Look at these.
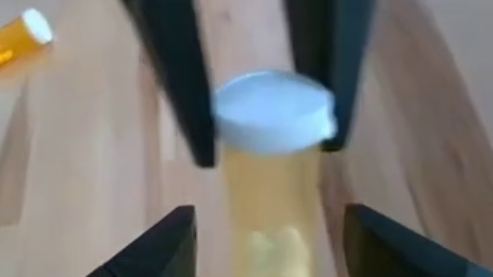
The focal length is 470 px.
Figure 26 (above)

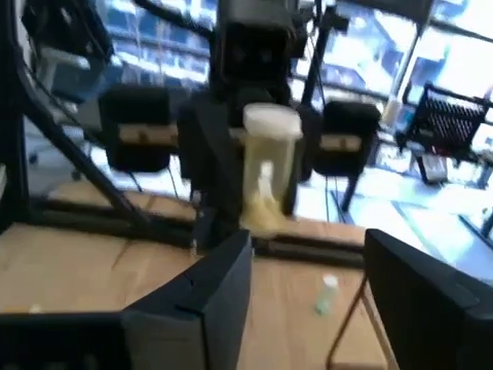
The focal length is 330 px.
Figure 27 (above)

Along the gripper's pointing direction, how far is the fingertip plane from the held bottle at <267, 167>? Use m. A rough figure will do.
roughly 0.04m
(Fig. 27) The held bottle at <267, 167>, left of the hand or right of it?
left
